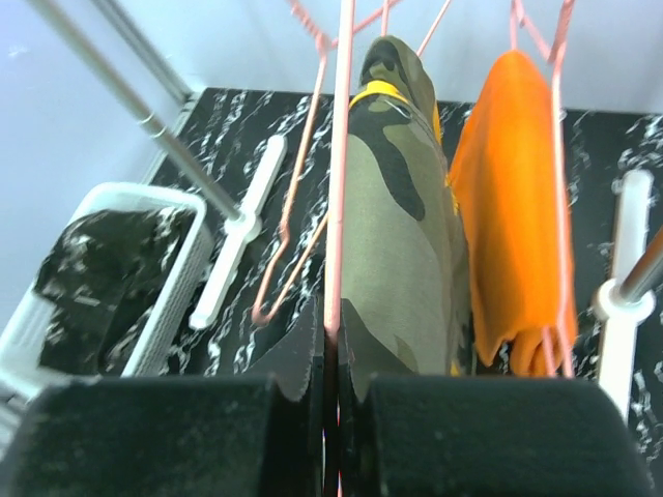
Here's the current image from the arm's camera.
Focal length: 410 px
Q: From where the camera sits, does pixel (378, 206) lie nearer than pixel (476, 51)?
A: yes
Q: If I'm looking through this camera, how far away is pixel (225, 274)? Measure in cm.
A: 66.0 cm
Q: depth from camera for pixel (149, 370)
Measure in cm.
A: 59.8 cm
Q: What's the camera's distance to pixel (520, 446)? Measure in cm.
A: 3.0 cm
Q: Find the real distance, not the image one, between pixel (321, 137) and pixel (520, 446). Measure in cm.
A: 76.2 cm
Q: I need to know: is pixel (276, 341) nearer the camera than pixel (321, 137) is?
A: yes
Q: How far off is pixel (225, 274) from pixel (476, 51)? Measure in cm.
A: 51.8 cm
